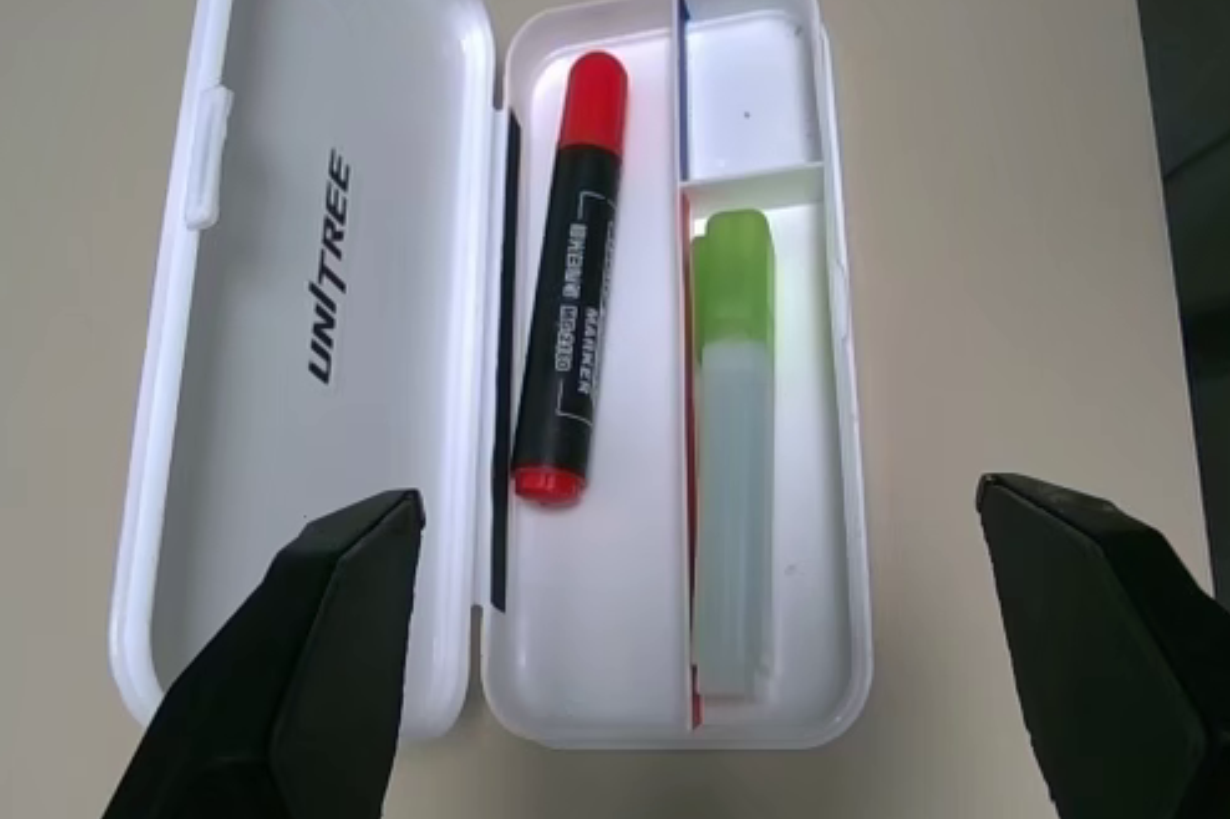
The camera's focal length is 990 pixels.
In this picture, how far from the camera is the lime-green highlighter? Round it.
8 inches.
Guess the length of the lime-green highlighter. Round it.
4 inches.
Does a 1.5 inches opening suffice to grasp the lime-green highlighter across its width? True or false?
True.
